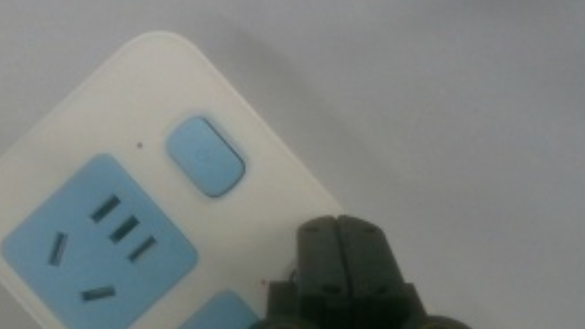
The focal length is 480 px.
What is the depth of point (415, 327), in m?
0.073
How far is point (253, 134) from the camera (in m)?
0.109
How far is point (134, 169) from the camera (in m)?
0.109
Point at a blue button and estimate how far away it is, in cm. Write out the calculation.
Pixel: (211, 163)
Edges: (177, 129), (233, 185)
Size in the image = √((233 - 177)² + (185 - 129)²) = 79 px
True size ≈ 1.8 cm
Depth = focal length · true size / size in the image = 480 · 1.8 / 79 = 10.9 cm
